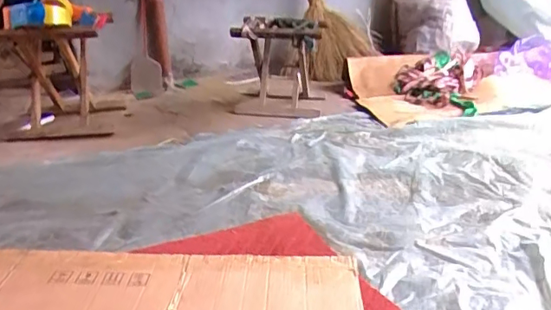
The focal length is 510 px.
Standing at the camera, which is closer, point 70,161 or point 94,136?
point 70,161

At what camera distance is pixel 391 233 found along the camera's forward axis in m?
1.047

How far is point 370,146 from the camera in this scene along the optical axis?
149.4 cm

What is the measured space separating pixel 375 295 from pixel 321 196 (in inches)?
14.83

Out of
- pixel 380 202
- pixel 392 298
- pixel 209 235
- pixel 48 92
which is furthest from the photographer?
pixel 48 92

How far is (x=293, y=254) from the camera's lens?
986 mm

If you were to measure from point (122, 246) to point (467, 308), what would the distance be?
647 mm

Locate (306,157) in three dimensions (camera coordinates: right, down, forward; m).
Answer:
(0.083, 0.006, 1.380)

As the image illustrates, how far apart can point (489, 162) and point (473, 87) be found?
55.1cm

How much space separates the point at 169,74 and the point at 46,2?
21.31 inches

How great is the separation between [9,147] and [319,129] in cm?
91.7

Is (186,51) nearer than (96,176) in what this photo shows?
No

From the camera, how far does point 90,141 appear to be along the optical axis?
1.540 m

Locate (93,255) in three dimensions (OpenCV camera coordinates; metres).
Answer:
(-0.339, 0.186, 0.955)

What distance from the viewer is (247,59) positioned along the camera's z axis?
1.992 meters

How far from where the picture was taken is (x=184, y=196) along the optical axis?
47.16 inches

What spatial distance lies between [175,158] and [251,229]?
1.485 feet

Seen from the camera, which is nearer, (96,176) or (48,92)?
(96,176)

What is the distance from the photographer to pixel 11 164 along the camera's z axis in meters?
1.409

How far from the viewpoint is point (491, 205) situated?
3.752ft

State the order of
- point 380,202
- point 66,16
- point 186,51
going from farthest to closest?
point 186,51 > point 66,16 > point 380,202

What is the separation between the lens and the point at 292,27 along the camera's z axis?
168.2 centimetres

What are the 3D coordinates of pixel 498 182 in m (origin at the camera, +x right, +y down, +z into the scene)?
(0.537, 0.066, 1.235)
